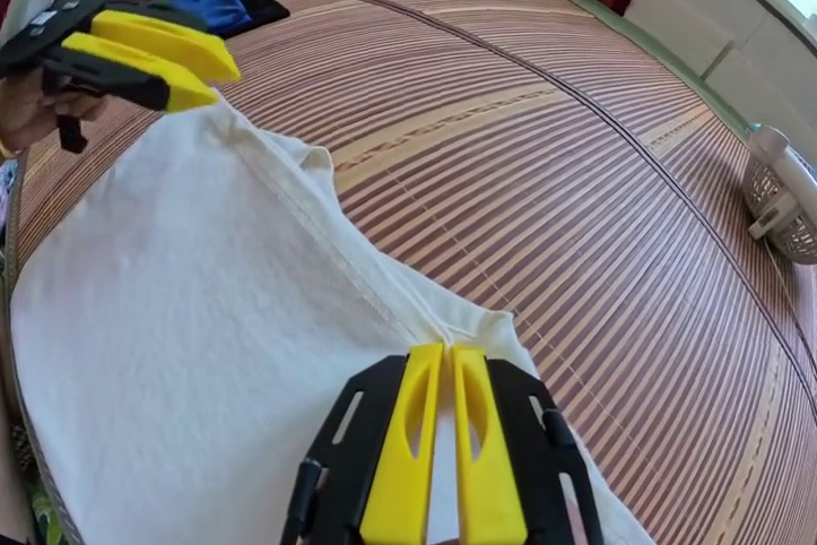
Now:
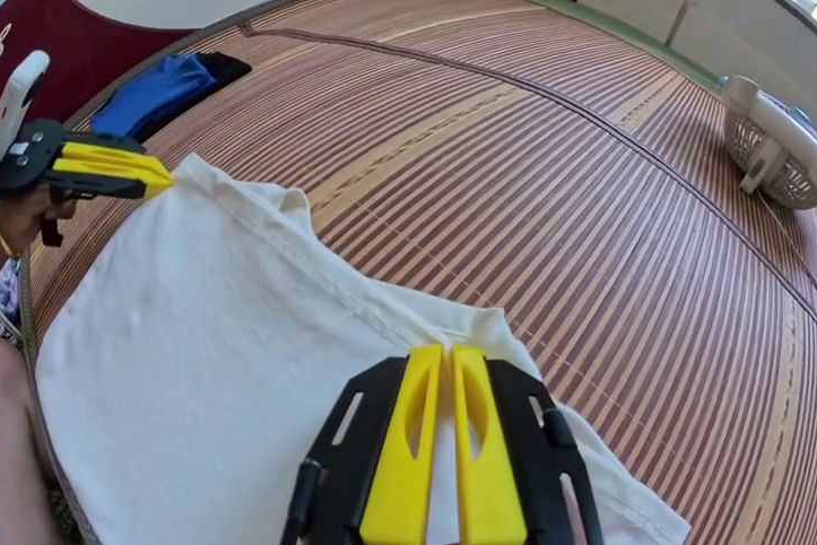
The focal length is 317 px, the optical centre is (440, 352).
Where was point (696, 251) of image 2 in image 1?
[701, 284]
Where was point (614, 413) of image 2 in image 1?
[606, 424]
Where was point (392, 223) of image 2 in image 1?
[420, 199]
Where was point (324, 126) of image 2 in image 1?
[359, 86]
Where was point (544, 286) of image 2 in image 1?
[559, 291]
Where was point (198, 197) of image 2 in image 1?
[212, 138]
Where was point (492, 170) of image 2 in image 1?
[524, 165]
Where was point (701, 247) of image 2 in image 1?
[706, 280]
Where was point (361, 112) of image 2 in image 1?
[399, 80]
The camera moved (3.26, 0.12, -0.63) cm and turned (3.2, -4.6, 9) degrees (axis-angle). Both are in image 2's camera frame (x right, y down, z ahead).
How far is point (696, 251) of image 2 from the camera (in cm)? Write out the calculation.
Same point in image 1: (701, 284)
Lens distortion: too large to triangulate
Depth ≈ 35.9 cm
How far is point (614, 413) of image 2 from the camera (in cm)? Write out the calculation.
Same point in image 1: (606, 424)
Lens distortion: too large to triangulate
Depth ≈ 27.5 cm
